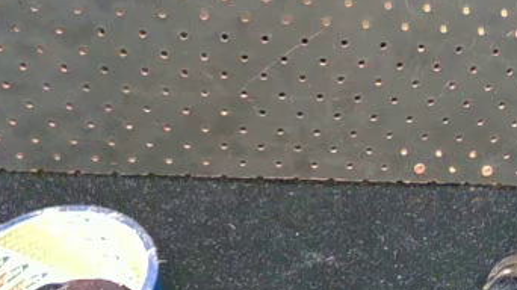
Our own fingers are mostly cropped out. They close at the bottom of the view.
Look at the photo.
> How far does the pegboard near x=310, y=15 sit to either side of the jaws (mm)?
left 14 mm
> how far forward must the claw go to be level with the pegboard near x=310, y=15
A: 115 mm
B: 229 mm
B
